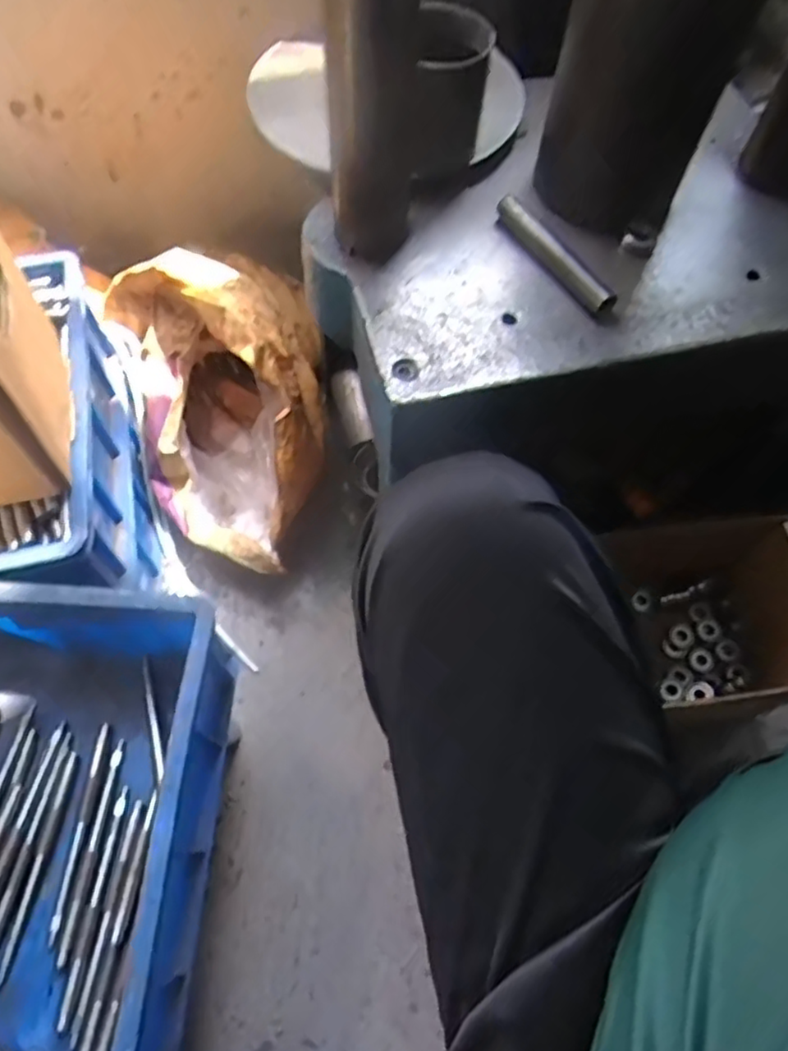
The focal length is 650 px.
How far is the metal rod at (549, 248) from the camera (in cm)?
55.9
